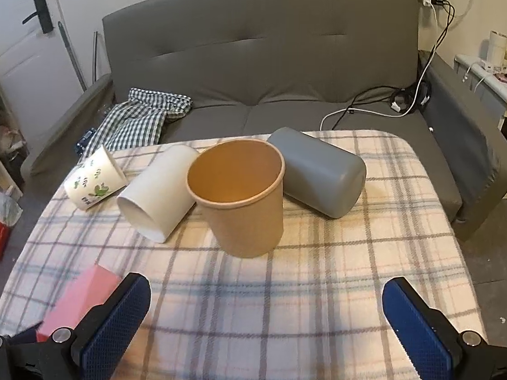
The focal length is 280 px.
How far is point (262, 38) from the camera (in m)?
0.803
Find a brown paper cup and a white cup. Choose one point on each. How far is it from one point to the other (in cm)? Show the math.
Brown paper cup: at (236, 179), depth ≈ 28.5 cm
White cup: at (155, 201), depth ≈ 26.0 cm
Offset in the image plane ≈ 8.2 cm
Depth offset = 28.5 − 26.0 = 2.5 cm
Straight-line distance = √(offset in the image plane² + depth offset²) = √(8.2² + 2.5²) = 8.6 cm
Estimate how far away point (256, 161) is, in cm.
27.1
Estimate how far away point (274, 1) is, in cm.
72.3
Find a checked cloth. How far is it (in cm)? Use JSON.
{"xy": [276, 350], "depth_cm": 20.2}
